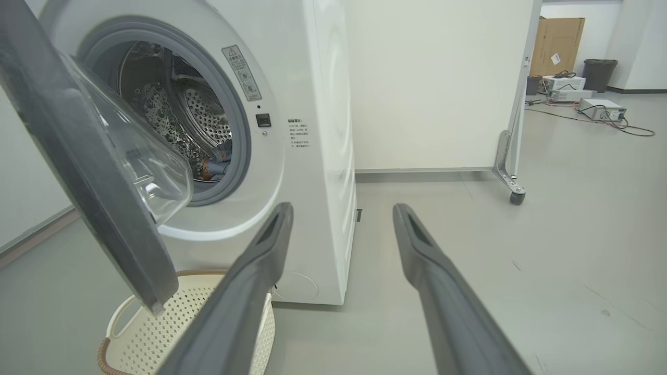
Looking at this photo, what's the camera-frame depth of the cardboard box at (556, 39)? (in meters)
2.873 meters
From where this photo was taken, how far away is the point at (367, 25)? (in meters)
0.903 meters
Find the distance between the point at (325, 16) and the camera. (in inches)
17.3 inches
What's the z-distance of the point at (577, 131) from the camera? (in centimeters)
170.6 centimeters
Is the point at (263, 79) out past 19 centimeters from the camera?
yes
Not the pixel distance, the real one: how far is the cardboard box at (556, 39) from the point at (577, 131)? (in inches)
82.5 inches
